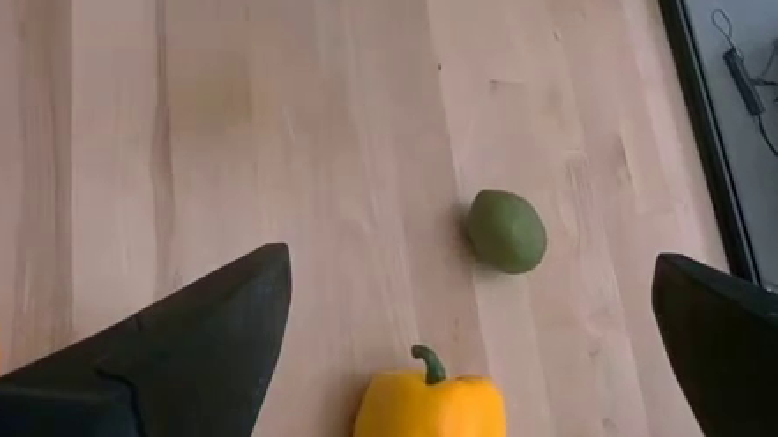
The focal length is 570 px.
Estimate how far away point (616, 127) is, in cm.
51.6
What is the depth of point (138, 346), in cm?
6.5
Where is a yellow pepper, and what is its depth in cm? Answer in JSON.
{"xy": [431, 430], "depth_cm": 27.4}
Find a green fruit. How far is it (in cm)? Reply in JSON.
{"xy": [505, 224], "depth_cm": 37.1}
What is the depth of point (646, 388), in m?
0.449
